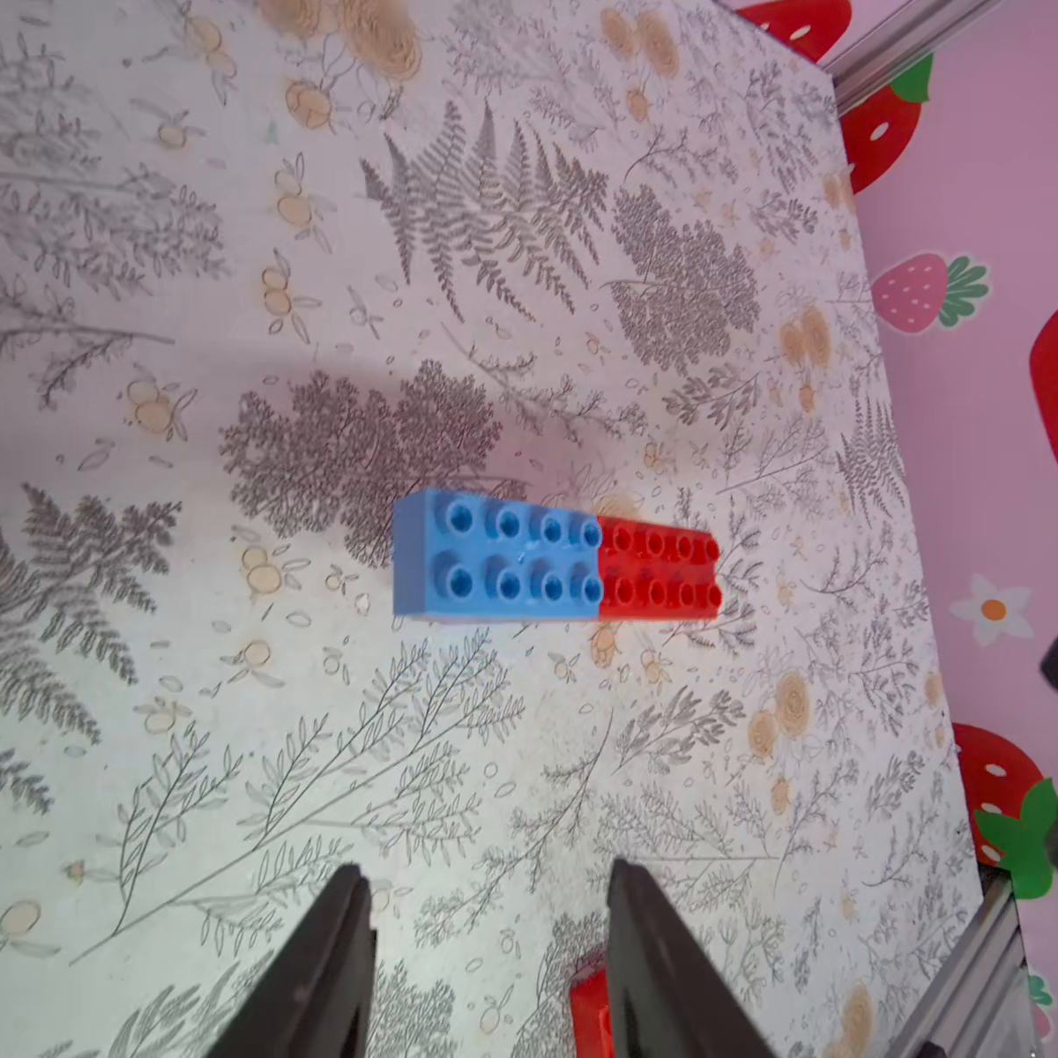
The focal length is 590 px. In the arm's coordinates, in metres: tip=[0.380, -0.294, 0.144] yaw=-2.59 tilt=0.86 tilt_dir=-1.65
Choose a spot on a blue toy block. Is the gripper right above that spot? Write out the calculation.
Blue toy block: at (494, 560)
Spot straight below the gripper: (275, 771)
Error right in the picture ≈ 0.034 m
Error up in the picture ≈ 0.060 m
Picture right, in the arm's axes = (cos(yaw), sin(yaw)) = (cos(-2.59), sin(-2.59)) = (-0.852, -0.524)
Picture up, in the arm's axes = (-sin(yaw), cos(yaw)) = (0.524, -0.852)
Move = error right * picture right + error up * picture up = 0.034 * (-0.852, -0.524) + 0.060 * (0.524, -0.852) = (0.002, -0.069) m
Target = tip + move = (0.380, -0.294) + (0.002, -0.069) = (0.382, -0.363) m
Length of the move = sqrt(0.002^2 + (-0.069)^2) = 0.069 m
Lined up (within 0.02 m)? 0.069 >= 0.02, so no
